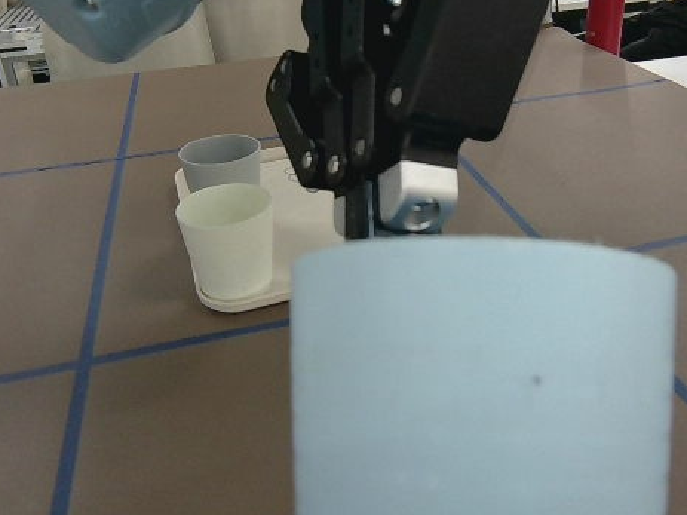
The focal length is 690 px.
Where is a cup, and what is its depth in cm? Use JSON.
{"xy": [484, 380], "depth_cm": 11.5}
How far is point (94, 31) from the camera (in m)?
0.284
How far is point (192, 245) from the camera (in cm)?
54.9
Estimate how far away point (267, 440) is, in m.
0.440
